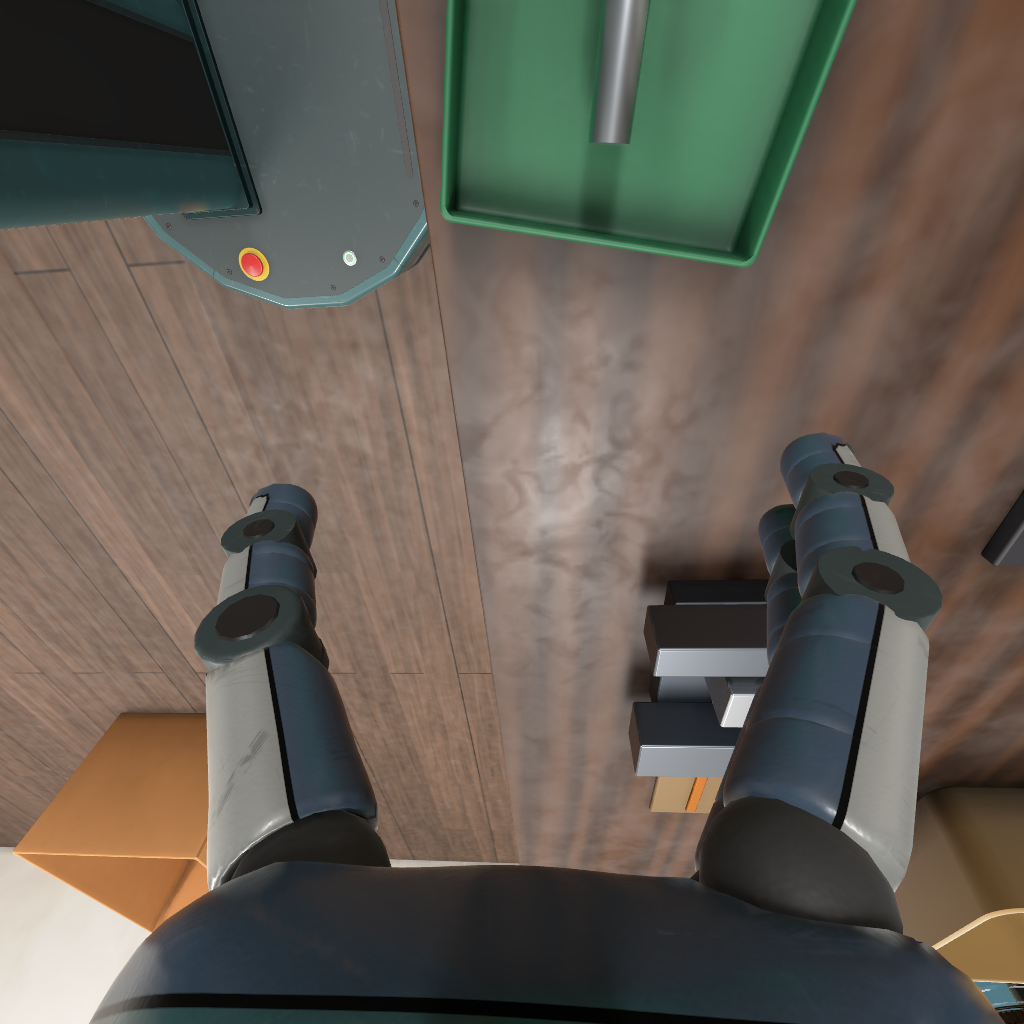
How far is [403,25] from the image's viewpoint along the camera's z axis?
18.7cm

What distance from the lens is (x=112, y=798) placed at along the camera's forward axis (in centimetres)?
172.9

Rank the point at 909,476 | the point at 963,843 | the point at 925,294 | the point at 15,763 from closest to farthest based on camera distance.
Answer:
1. the point at 925,294
2. the point at 909,476
3. the point at 963,843
4. the point at 15,763

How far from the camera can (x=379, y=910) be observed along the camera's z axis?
3.8 cm

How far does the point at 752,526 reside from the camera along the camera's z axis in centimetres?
32.2

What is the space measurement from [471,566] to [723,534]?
1.152 metres

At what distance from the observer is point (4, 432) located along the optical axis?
1236mm

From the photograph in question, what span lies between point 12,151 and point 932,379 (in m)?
0.689

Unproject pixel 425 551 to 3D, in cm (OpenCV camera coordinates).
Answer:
(-26.1, 11.9, 140.9)

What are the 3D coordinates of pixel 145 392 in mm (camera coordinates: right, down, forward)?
(-903, -295, 1150)

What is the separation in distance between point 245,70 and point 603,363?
0.731 m

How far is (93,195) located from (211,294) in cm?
63.1

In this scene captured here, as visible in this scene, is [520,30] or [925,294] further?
[925,294]

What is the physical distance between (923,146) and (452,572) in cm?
134.9

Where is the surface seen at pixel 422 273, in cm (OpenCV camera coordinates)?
(-18.5, -49.4, 96.6)

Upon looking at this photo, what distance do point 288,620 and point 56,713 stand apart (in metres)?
2.930

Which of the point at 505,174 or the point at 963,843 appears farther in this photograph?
the point at 963,843

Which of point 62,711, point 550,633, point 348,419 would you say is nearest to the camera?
point 550,633

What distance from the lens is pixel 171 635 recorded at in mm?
1702

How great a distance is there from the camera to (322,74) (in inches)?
24.16

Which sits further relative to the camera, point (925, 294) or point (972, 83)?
point (925, 294)

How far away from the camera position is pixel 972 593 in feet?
1.142

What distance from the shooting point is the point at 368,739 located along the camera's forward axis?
2064 millimetres
